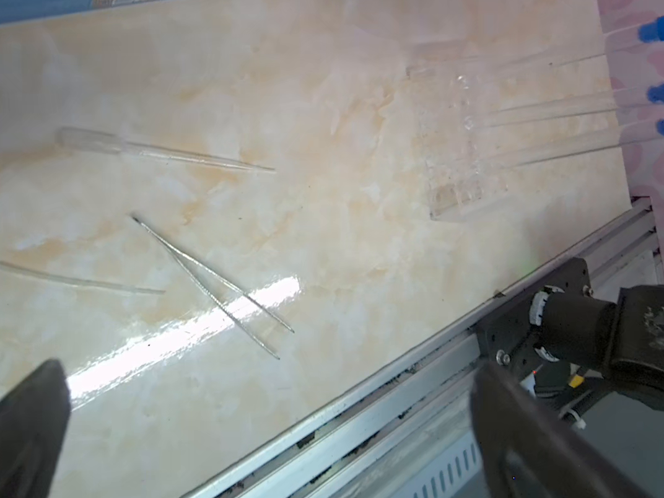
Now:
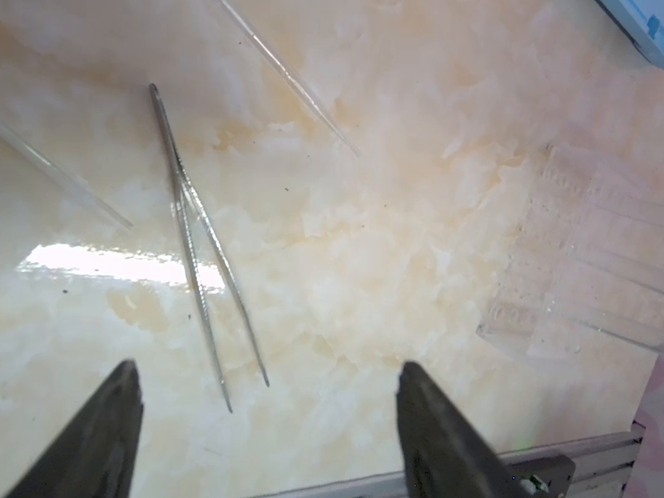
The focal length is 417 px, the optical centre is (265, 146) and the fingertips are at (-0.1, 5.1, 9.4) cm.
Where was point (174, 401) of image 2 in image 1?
[242, 371]
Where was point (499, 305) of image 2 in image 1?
[436, 191]
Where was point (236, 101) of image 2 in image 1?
[182, 193]
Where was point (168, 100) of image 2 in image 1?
[145, 217]
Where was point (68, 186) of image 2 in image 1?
[120, 293]
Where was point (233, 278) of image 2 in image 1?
[235, 286]
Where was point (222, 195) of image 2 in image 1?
[203, 246]
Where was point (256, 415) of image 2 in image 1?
[299, 353]
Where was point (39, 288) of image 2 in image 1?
[135, 351]
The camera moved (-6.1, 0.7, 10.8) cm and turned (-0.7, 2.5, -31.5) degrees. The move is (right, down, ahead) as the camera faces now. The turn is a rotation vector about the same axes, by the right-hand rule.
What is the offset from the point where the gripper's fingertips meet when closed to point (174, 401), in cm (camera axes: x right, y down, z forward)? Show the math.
In image 1: (242, 371)
Lens distortion: small
Corrected for the turn = (242, 371) rotated by (0.7, -2.5, 31.5) degrees = (111, 317)
Shift in y = 317 - 401 = -84 px
Pixels from centre = 317 - 146 = 171 px
Depth = (focal length * move down - pixels from centre * move ahead) / shift = (417 * 0.7 - 171 * 10.8) / (-84) = (291.9 - 1846.8) / (-84) = -1554.9 / (-84) = 18.5 cm
Right of the camera: about -4.0 cm
Down from the camera: about 10.5 cm
Offset = (right, down, depth) - fingertips = (-4.0, 10.5, 18.5) - (-0.1, 5.1, 9.4) = (-3.9, 5.4, 9.1) cm
Between the fingers? no
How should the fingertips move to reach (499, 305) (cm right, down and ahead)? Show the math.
In image 1: (436, 191)
Lens distortion: small
Corrected for the turn = (436, 191) rotated by (0.7, -2.5, 31.5) degrees = (369, 262)
Shift in x = 369 - 499 = -130 px
Pixels from centre = 369 - 265 = 104 px
Depth = (focal length * move right - pixels from centre * move ahead) / shift = (417 * (-6.1) - 104 * 10.8) / (-130) = (-2543.7 - 1123.2) / (-130) = -3666.9 / (-130) = 28.2 cm
Right of the camera: about 15.9 cm
Down from the camera: about 10.0 cm
Offset = (right, down, depth) - fingertips = (15.9, 10.0, 28.2) - (-0.1, 5.1, 9.4) = (16.0, 4.9, 18.8) cm
Between the fingers? no
